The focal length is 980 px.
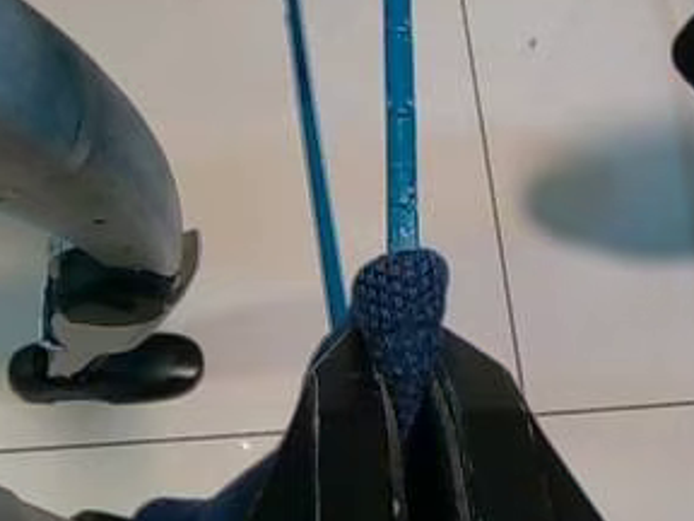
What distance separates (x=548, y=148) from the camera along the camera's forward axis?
91.5 centimetres

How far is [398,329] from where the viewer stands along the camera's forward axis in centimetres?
9.0

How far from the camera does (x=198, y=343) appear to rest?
0.842m

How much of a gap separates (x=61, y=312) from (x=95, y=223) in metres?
0.153

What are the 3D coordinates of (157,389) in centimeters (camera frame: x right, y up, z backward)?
(-15.7, -10.7, -80.9)

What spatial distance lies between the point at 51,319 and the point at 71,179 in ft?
0.798

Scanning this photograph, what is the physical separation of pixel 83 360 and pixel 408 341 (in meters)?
0.706

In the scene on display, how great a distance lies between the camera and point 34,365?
2.655 feet

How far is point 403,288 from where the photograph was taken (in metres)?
0.091

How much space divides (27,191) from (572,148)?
604 mm

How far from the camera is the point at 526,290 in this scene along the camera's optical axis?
87.0 cm

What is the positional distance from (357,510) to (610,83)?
3.027 ft

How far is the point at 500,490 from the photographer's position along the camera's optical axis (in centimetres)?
7.7

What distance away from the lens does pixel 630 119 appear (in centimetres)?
93.3

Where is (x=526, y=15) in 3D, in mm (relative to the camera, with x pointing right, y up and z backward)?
(177, 242, -965)

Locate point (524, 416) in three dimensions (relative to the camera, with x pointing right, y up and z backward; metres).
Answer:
(0.015, -0.013, -0.085)

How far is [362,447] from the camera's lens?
8.2 cm

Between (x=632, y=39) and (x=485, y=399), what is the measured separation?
0.942 m
